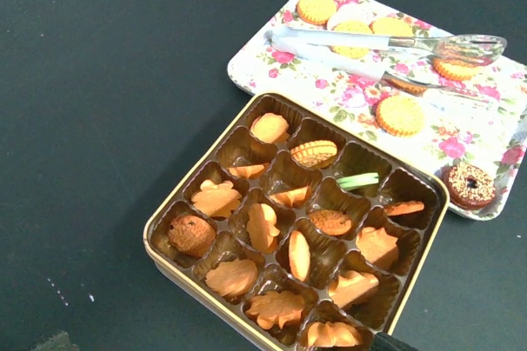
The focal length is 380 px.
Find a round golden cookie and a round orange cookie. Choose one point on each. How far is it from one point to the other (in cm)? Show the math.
Round golden cookie: pixel (399, 112), depth ≈ 38.5 cm
Round orange cookie: pixel (453, 69), depth ≈ 41.9 cm
Difference in the image plane ≈ 9.3 cm
Depth difference = 41.9 - 38.5 = 3.4 cm
Total distance = sqrt(difference in the image plane^2 + depth difference^2) = sqrt(9.3^2 + 3.4^2) = 9.9 cm
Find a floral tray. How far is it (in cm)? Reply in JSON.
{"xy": [478, 135], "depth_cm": 38.3}
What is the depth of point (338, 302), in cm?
27.8
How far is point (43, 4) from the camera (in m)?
0.49
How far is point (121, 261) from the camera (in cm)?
32.4
